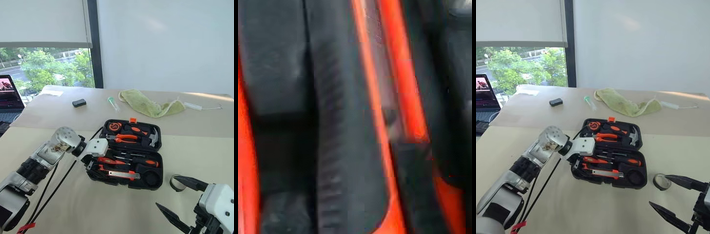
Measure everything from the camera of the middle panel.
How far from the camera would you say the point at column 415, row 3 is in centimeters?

About 11.5cm.

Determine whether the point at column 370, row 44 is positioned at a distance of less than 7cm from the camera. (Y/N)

N.

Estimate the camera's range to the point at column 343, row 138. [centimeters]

About 9.4cm.

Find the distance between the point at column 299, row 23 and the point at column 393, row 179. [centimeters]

About 4.6cm.

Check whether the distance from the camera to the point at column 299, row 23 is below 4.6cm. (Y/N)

N.

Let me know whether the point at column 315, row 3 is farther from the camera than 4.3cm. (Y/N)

Y.

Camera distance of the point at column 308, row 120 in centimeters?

About 10.6cm.

